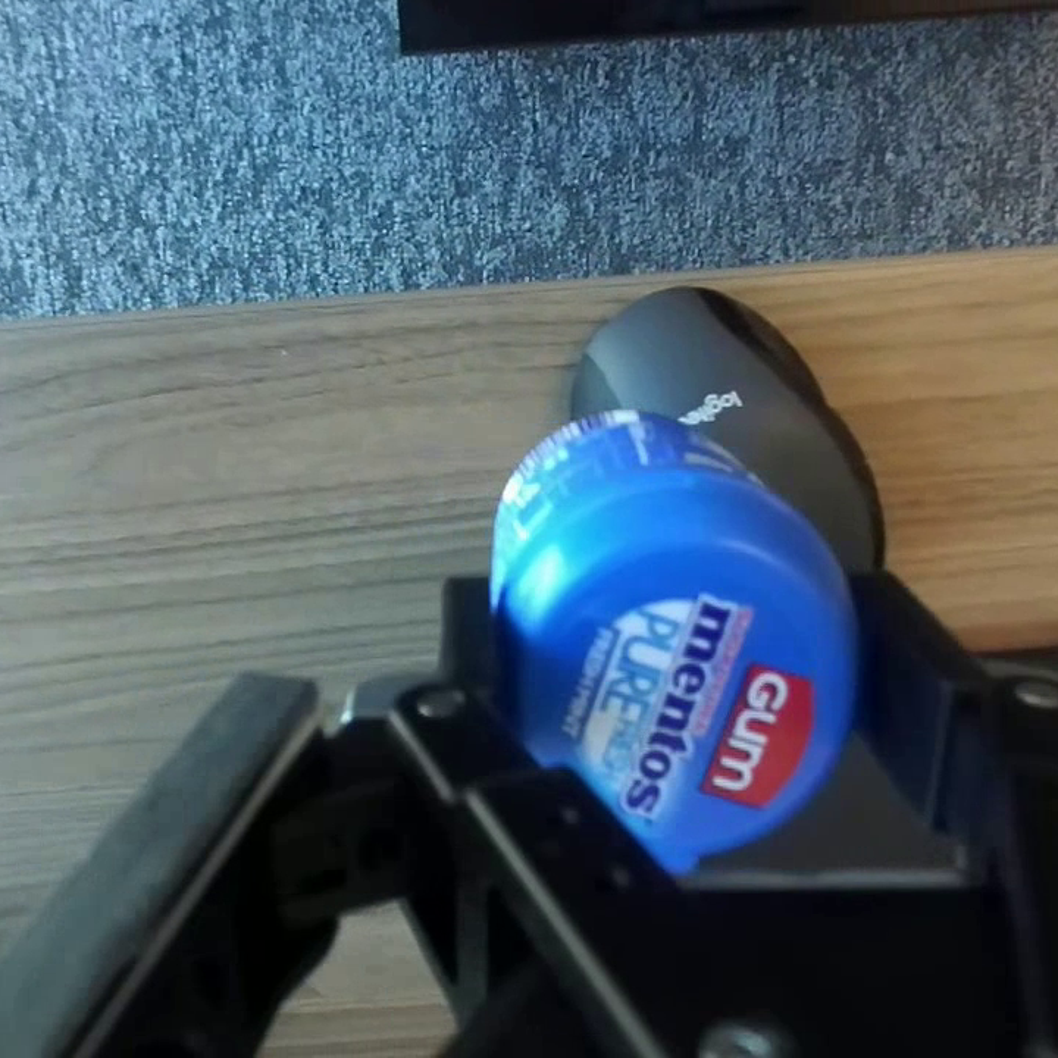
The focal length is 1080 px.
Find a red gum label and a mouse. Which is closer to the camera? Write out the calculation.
Red gum label: pixel (761, 738), depth ~ 15.1 cm
Mouse: pixel (672, 353), depth ~ 28.2 cm
Comparison: 15.1 < 28.2
Answer: red gum label
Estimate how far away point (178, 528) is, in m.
0.32
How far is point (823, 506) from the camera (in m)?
0.28
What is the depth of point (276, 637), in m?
0.33
